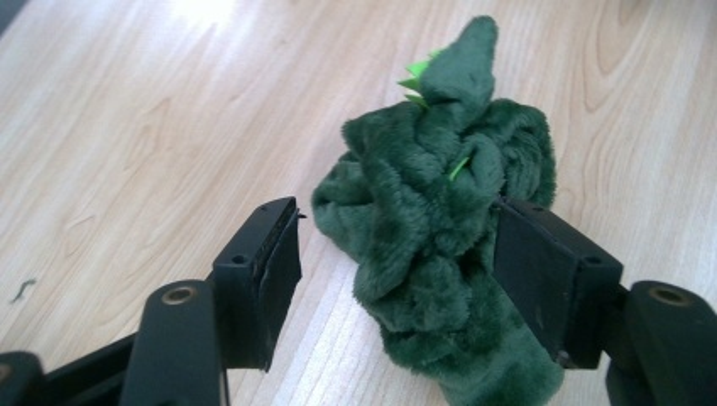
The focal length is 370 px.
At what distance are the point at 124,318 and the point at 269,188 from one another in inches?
4.75

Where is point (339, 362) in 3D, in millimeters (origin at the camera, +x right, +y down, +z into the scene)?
(-10, 88, 199)

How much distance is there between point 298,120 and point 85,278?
6.84 inches

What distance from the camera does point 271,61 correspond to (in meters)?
0.263

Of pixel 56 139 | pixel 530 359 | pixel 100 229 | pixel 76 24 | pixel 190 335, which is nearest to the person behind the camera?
pixel 190 335

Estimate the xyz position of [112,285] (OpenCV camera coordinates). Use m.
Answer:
(-0.157, 0.053, 0.233)

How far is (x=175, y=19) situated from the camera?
0.289 m

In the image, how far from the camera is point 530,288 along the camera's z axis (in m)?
0.085

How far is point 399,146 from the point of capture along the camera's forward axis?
0.142 meters

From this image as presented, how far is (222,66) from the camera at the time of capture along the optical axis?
0.268 meters

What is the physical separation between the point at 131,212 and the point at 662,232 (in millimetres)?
320

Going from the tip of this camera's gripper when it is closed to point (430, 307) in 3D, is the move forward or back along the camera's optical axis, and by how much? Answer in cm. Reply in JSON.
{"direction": "forward", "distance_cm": 1.9}

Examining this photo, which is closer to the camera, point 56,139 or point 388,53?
point 388,53

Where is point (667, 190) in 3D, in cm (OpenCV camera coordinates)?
(17.0, -0.7, 19.9)

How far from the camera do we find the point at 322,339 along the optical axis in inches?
8.03

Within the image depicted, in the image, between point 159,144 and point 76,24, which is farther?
point 76,24

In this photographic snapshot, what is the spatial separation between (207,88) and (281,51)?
6.0 centimetres

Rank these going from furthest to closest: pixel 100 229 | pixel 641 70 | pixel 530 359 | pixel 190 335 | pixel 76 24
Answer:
pixel 76 24, pixel 100 229, pixel 641 70, pixel 530 359, pixel 190 335

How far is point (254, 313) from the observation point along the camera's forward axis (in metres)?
0.072

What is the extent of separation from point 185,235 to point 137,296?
47 mm

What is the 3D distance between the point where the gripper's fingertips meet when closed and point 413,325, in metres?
0.052

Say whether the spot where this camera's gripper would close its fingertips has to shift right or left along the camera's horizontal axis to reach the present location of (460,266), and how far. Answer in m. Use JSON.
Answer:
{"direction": "right", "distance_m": 0.030}

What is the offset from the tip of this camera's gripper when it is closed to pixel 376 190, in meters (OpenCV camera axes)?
(-0.003, -0.011, 0.027)

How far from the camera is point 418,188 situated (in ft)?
0.441

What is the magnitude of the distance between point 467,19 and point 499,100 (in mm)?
117

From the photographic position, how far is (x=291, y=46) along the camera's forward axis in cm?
26.3

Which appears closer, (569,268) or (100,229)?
(569,268)
